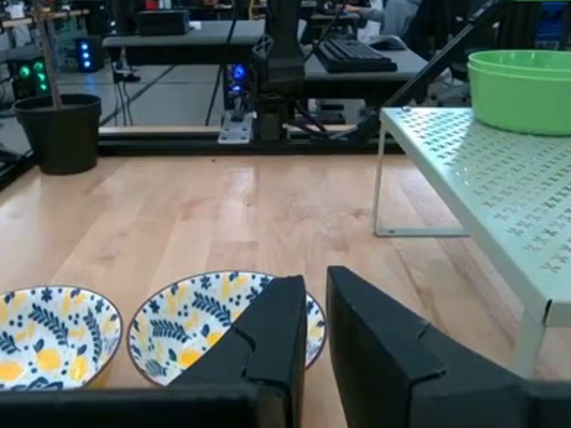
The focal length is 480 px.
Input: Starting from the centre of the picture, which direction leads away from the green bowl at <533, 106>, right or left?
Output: left
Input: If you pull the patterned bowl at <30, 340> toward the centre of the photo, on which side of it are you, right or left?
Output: right
